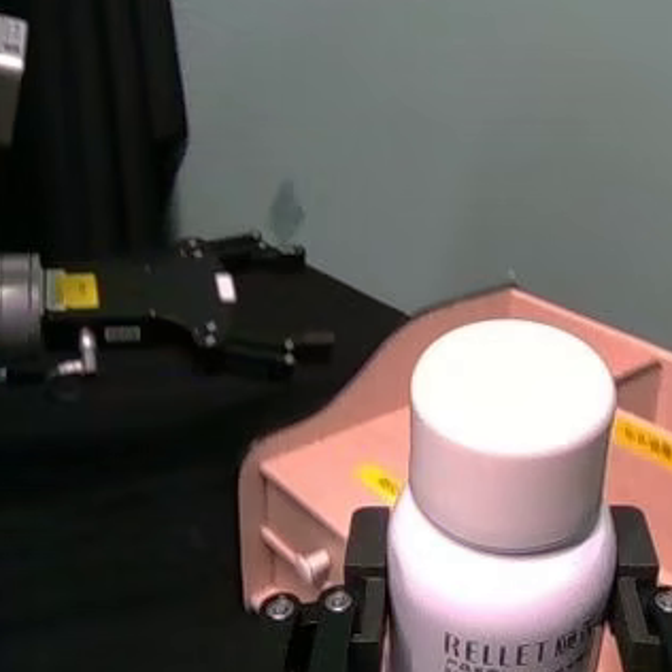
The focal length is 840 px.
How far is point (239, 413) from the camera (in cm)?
60.5
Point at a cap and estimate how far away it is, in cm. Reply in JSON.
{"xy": [513, 396], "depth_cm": 13.1}
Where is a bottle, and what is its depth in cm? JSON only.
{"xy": [498, 528], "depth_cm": 12.8}
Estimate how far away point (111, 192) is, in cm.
103.4
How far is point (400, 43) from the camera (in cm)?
74.8
